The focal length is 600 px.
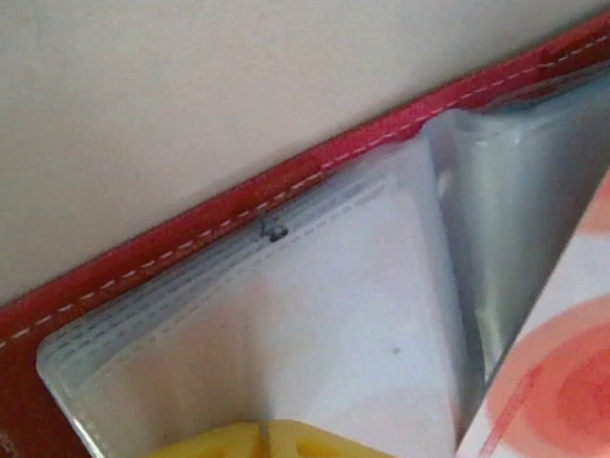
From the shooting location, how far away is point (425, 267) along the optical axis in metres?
0.100

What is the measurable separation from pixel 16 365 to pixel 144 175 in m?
0.029

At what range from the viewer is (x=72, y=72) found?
0.218ft

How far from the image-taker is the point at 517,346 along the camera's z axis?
0.107m

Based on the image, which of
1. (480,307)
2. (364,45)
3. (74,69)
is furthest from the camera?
(480,307)

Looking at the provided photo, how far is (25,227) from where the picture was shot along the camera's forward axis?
0.070m

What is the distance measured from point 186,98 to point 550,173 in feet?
0.189

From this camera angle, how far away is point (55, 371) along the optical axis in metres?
0.073

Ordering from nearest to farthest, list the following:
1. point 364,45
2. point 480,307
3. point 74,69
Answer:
1. point 74,69
2. point 364,45
3. point 480,307

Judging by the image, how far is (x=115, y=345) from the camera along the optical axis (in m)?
0.076

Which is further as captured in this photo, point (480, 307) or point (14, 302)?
point (480, 307)

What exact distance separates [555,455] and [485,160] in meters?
0.066

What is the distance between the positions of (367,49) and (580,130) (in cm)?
3.6

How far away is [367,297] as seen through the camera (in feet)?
0.312

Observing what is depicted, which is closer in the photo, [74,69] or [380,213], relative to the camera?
[74,69]

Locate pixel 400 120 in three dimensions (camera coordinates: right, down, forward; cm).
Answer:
(1.4, -1.6, 9.3)

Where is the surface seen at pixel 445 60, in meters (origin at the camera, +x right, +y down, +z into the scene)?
(0.022, -0.026, 0.096)

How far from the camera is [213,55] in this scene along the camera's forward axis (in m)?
0.075

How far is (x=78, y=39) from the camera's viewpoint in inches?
2.58

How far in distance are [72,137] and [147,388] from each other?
0.035 metres

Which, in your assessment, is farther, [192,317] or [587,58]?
[587,58]

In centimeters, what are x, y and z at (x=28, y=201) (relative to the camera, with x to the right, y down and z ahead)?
(-3.3, -0.3, 6.9)
